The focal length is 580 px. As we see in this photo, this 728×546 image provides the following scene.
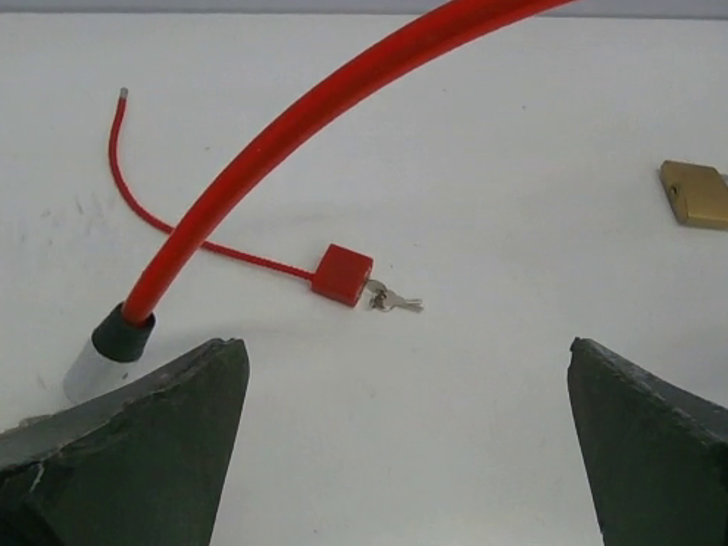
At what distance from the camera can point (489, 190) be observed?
45.9 cm

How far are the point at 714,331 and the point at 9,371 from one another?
18.11 inches

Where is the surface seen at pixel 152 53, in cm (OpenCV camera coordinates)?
(-17.8, -18.5, 50.1)

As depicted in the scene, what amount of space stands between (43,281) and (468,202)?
296mm

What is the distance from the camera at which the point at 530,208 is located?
454mm

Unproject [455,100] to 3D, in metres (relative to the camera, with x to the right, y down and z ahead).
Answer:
(0.083, -0.156, 0.520)

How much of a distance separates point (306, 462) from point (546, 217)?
26.6cm

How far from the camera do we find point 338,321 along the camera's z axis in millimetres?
372

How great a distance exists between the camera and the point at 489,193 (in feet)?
1.50

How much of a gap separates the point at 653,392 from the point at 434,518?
23.6 cm

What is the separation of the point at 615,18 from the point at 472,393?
52.8 centimetres

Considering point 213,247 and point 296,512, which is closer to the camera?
point 296,512

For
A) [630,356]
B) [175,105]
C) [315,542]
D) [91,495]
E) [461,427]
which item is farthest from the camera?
[175,105]

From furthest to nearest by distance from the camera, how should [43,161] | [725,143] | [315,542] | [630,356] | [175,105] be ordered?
1. [725,143]
2. [175,105]
3. [43,161]
4. [630,356]
5. [315,542]

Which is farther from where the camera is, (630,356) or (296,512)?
(630,356)

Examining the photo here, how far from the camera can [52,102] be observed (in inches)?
17.81

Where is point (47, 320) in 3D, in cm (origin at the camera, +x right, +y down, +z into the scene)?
(-18.4, 2.8, 34.8)

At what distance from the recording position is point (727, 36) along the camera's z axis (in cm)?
66.9

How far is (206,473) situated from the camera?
0.12 metres

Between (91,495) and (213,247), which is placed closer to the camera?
(91,495)

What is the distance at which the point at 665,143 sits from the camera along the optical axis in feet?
1.73

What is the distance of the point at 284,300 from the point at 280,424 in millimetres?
83

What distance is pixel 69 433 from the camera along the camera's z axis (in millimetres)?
87
